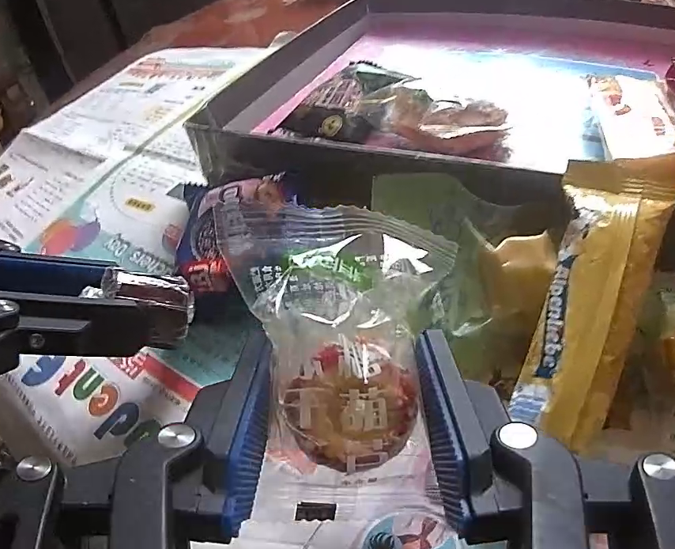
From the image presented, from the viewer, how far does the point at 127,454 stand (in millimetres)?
76

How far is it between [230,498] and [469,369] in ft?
0.33

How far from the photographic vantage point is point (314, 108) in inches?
9.67

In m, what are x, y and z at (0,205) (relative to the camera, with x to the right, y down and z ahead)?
(-0.282, -0.049, 0.331)

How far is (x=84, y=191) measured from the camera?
300 millimetres

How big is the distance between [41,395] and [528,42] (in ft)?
1.20

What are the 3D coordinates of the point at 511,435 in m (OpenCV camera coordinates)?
(0.031, 0.029, 0.080)

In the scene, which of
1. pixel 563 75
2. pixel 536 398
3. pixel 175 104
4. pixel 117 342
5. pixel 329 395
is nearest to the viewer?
pixel 329 395

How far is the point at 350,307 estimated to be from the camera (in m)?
0.10

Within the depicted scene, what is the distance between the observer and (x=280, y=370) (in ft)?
0.35

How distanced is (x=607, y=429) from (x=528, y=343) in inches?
1.54

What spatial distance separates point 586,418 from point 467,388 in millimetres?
39

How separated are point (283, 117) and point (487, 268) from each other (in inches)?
7.08

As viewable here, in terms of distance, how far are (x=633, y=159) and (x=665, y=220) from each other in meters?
0.05

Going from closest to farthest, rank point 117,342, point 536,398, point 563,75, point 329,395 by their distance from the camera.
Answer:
1. point 329,395
2. point 536,398
3. point 117,342
4. point 563,75

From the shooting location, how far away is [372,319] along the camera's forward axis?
0.10 m

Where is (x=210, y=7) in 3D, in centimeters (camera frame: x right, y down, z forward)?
(-19.6, -39.8, 63.7)

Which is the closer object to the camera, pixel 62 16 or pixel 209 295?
pixel 209 295

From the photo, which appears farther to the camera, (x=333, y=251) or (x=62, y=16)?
(x=62, y=16)

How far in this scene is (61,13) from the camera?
126.2 centimetres

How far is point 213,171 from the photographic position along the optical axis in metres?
0.25

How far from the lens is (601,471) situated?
73mm
